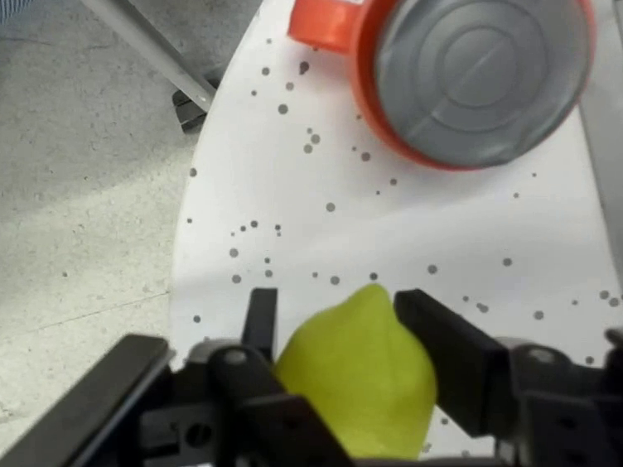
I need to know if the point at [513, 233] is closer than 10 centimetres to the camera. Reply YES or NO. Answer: NO
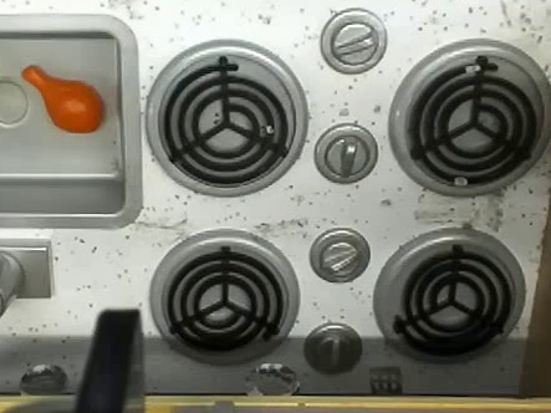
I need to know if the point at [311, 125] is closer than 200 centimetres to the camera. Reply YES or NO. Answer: YES
